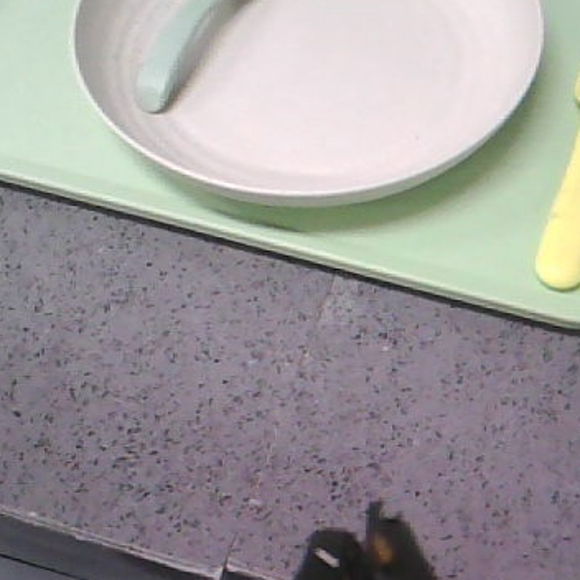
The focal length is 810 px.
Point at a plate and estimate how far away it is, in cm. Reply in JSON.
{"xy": [325, 98], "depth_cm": 39.9}
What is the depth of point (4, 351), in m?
0.337
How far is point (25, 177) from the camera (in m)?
0.369
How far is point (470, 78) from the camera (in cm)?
40.6
